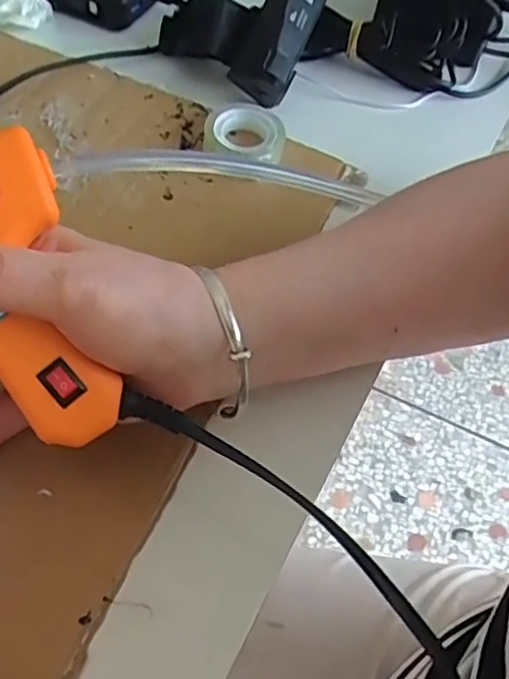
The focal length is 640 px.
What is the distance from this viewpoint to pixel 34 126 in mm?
374

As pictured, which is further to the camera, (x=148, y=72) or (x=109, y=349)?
(x=148, y=72)

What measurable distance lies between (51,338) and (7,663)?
11.7 centimetres

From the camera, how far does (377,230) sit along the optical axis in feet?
0.891

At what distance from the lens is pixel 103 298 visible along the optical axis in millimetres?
210

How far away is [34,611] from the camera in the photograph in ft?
0.753

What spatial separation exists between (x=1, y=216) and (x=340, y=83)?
27.7cm

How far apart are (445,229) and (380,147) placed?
207mm

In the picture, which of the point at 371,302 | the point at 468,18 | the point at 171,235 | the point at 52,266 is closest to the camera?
the point at 52,266

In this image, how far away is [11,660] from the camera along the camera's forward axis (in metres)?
0.220

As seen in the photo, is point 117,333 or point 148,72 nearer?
point 117,333

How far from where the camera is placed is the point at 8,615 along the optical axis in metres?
0.227

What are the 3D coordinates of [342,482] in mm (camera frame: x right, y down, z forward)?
(150, 244, 1096)

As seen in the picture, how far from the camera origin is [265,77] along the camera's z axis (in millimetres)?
372

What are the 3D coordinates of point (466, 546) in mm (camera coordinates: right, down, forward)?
(346, 340, 1059)

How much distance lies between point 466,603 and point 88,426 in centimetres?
32.3

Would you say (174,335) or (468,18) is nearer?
(174,335)

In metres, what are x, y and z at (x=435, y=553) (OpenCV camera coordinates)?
(0.292, 0.347, 1.043)

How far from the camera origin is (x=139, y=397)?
0.236 metres

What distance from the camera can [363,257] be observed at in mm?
268

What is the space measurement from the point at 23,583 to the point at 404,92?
36.3 cm

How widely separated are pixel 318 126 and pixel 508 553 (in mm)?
856

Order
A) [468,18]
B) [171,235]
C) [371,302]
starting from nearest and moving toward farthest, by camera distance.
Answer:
1. [371,302]
2. [171,235]
3. [468,18]
